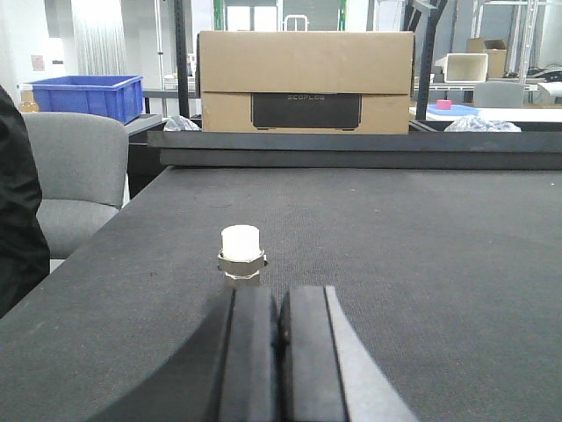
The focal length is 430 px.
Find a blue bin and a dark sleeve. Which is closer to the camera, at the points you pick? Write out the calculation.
Blue bin: at (114, 97), depth ≈ 156.1 cm
Dark sleeve: at (24, 250), depth ≈ 72.1 cm
Comparison: 72.1 < 156.1
Closer to the camera: dark sleeve
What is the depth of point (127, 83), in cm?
170.1
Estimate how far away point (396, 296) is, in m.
0.45
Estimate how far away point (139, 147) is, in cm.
137.3
